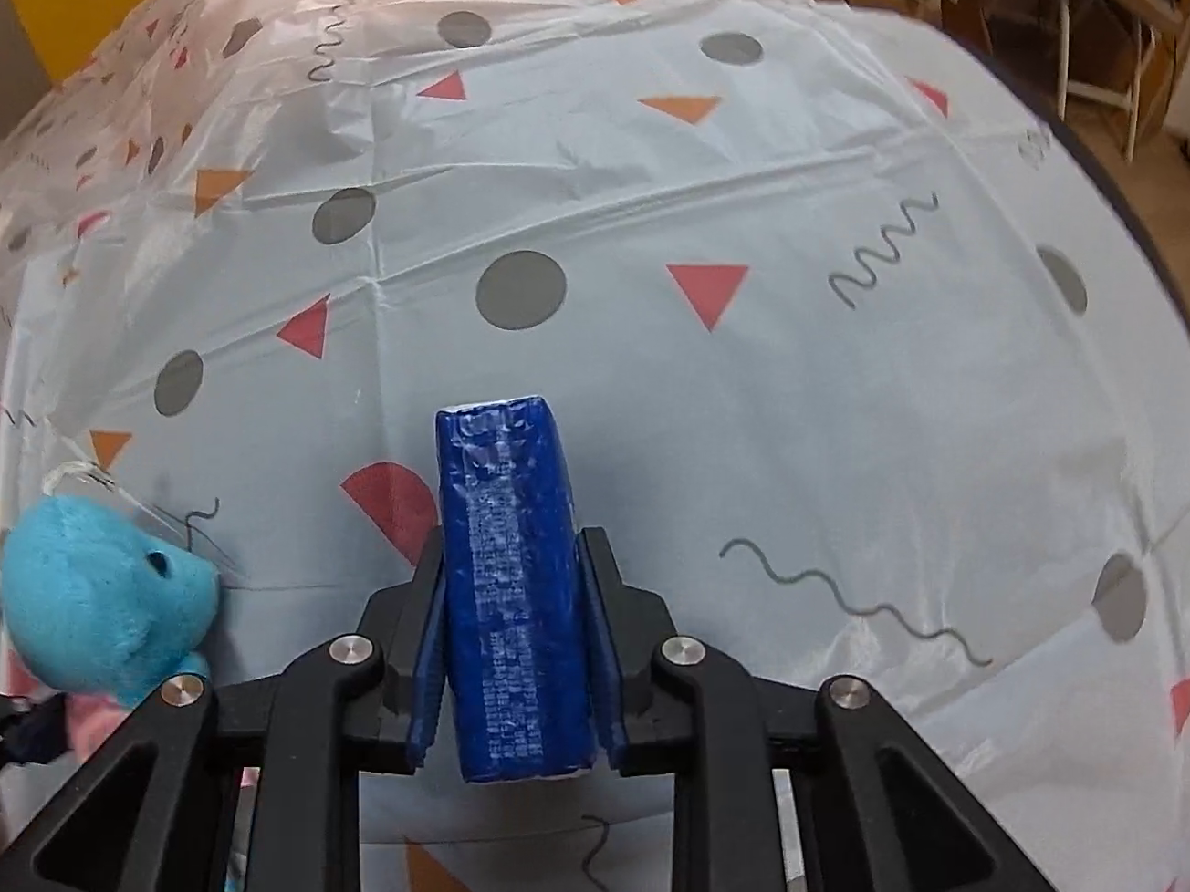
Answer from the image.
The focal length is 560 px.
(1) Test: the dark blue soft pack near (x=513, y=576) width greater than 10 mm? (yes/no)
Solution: Yes
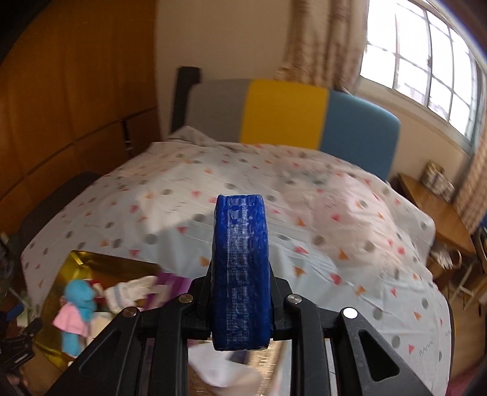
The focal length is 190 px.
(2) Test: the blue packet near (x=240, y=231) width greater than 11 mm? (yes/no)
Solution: Yes
